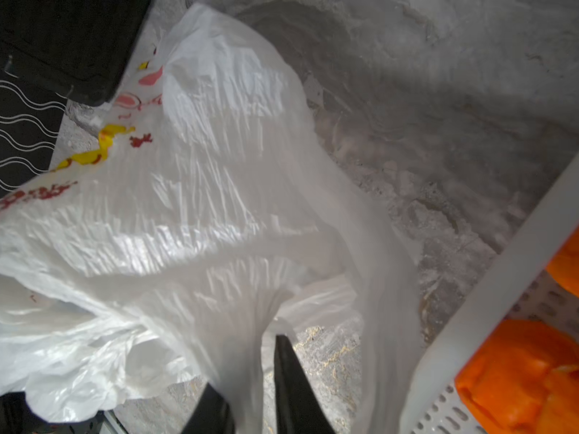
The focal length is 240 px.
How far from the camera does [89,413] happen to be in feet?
0.448

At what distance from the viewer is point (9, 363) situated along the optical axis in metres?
0.108

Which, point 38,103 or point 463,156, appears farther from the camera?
point 38,103

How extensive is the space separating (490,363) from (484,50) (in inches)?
8.72

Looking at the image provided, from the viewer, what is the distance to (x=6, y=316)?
96mm

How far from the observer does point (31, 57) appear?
10.38 inches

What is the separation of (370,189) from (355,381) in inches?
6.59

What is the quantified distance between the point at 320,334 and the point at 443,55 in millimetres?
262

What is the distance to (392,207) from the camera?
0.770 feet

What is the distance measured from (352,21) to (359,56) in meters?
0.037

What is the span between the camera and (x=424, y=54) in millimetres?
233

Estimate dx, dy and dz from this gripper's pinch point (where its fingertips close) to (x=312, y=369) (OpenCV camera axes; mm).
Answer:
(33, 92, 153)

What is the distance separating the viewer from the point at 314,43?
0.263 metres

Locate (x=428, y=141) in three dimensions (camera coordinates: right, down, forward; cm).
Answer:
(11.9, -6.1, 22.9)

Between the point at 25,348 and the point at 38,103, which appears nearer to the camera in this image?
the point at 25,348

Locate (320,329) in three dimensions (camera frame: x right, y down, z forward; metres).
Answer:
(0.028, 0.104, 0.248)

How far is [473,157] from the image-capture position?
219mm

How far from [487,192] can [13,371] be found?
0.331 m

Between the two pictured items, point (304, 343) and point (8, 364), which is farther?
point (304, 343)

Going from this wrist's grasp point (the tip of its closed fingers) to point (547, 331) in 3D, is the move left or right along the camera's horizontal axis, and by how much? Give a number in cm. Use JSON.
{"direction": "right", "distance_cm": 16.0}

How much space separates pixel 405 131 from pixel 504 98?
0.070 metres

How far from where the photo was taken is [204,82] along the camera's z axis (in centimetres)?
12.5

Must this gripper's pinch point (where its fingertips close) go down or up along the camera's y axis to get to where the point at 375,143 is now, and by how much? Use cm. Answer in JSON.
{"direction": "up", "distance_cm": 11.5}

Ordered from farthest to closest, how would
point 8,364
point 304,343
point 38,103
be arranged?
1. point 38,103
2. point 304,343
3. point 8,364

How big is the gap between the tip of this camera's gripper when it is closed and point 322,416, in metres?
0.039

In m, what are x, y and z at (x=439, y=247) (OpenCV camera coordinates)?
(0.124, 0.024, 0.223)

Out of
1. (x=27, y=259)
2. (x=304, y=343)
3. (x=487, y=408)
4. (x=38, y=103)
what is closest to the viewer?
(x=27, y=259)
